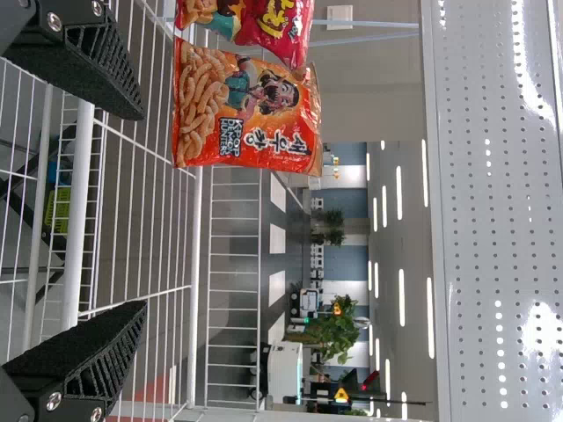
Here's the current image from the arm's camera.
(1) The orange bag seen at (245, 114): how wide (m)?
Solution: Around 0.198m across.
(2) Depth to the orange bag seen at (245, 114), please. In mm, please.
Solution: I'd say 461mm.
